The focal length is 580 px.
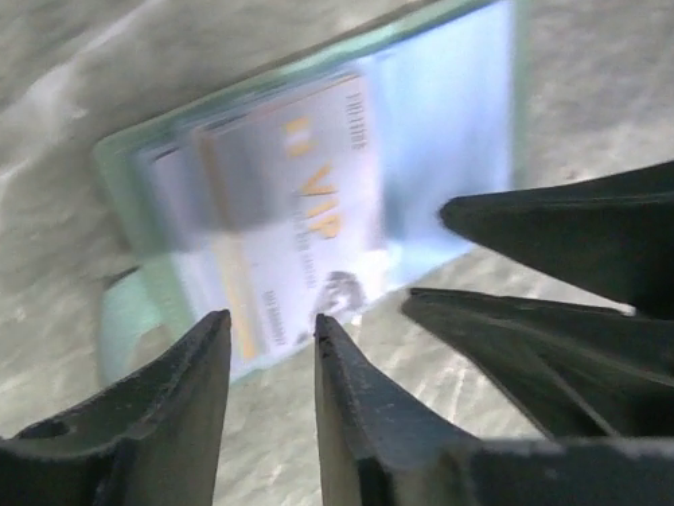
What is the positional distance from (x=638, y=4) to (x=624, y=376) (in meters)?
0.179

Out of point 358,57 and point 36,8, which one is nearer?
point 36,8

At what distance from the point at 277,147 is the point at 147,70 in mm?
47

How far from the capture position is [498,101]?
230mm

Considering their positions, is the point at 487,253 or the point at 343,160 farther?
the point at 487,253

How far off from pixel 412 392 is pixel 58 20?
0.225 meters

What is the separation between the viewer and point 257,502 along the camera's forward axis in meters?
0.255

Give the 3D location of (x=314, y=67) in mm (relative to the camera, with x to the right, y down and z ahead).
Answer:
(-7, -56, 176)

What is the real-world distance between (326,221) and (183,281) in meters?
0.051

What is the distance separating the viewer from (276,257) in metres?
0.190

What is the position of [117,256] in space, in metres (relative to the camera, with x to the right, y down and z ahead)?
(-0.064, 0.001, 0.164)

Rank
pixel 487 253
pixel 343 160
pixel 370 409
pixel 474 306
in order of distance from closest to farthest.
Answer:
1. pixel 370 409
2. pixel 474 306
3. pixel 343 160
4. pixel 487 253

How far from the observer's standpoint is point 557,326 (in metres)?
0.158

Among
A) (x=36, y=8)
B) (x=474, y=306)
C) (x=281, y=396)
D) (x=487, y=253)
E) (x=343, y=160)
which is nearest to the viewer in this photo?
(x=36, y=8)

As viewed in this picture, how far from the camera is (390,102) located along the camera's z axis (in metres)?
0.198

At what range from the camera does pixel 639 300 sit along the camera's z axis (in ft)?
0.676

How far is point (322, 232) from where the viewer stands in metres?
0.195

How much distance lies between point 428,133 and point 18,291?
145 mm

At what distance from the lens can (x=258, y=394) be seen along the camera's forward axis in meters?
0.225

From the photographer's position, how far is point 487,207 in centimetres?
19.6

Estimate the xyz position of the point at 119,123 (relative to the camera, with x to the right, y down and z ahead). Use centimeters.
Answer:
(-5.7, -3.4, 14.9)

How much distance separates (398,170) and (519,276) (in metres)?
0.121

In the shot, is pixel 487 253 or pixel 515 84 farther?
pixel 487 253
